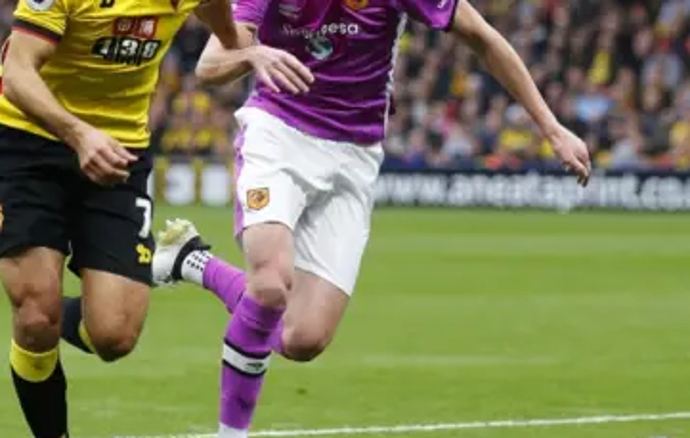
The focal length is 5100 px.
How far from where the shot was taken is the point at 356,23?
18.7 metres

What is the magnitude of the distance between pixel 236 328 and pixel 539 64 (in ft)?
192

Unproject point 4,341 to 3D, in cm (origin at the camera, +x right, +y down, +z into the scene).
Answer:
(-196, 71, 2940)

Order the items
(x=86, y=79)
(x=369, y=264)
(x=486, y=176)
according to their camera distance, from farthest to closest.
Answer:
(x=486, y=176), (x=369, y=264), (x=86, y=79)

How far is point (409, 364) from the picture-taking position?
27.3 meters

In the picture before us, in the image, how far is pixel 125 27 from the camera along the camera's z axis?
1668cm

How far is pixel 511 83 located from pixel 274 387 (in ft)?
22.6

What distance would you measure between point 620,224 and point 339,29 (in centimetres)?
4281

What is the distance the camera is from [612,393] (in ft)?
79.8

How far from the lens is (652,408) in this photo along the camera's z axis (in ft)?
75.2

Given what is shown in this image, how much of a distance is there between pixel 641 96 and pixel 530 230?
50.0 feet

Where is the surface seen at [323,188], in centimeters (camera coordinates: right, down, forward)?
(-8, -11, 1892)

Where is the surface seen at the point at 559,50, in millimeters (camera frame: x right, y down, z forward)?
(3173, -2493, 75659)

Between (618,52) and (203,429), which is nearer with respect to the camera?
(203,429)

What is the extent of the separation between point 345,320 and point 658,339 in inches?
123

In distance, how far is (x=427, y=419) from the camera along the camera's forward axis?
21902 millimetres

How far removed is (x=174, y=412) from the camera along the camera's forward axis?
73.5 feet

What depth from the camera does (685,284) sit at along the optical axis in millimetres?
40166

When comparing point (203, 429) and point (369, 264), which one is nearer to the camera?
point (203, 429)

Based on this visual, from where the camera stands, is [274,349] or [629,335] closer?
[274,349]

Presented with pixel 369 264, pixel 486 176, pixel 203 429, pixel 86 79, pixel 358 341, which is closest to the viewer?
pixel 86 79

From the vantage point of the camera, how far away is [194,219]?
62.3m

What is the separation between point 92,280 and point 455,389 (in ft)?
25.9
